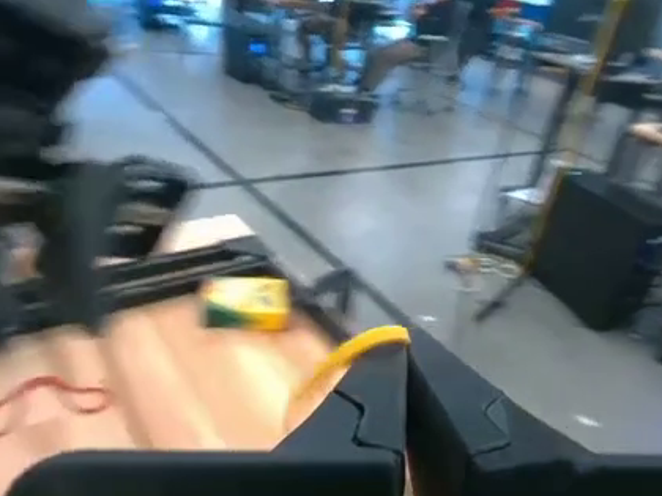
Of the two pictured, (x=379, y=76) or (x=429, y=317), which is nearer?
(x=429, y=317)

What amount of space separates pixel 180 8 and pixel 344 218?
372.2cm

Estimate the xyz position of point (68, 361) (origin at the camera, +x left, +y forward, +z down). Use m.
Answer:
(0.273, 0.543, 0.119)

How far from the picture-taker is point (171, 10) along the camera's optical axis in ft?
17.63

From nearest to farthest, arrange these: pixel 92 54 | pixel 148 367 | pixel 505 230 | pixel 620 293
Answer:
pixel 92 54, pixel 148 367, pixel 620 293, pixel 505 230

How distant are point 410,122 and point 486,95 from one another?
1163 mm

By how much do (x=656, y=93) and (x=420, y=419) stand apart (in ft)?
9.97

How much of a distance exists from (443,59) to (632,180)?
250.8cm

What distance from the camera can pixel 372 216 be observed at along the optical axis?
298.6cm

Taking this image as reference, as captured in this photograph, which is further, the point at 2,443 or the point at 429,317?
the point at 429,317

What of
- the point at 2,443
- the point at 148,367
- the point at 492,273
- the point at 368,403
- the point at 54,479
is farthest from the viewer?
the point at 492,273

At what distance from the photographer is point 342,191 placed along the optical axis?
324.7 centimetres

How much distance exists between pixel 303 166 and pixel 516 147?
2162mm

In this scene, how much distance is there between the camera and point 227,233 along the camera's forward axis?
2.655ft

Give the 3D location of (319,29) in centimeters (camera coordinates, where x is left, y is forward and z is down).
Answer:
(9.9, 467.0, -198.4)

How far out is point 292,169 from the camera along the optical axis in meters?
3.40

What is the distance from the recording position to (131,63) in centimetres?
510.0

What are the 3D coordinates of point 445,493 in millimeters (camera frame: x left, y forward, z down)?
(-16, 67, 33)

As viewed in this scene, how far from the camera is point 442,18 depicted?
4.46 m

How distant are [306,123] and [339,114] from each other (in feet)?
1.10

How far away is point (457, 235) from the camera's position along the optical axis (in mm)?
2932

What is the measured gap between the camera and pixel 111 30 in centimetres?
21.7

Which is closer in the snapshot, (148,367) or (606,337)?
(148,367)
